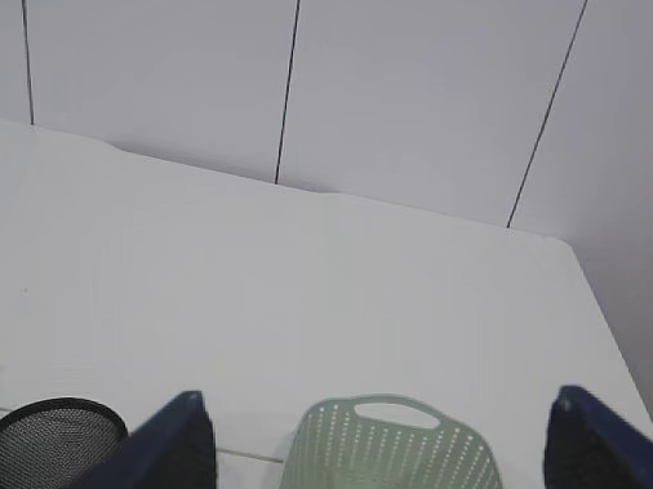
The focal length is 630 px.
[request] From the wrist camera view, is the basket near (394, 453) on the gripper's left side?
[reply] no
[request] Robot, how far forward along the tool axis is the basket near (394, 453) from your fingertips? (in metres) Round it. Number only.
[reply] 0.31
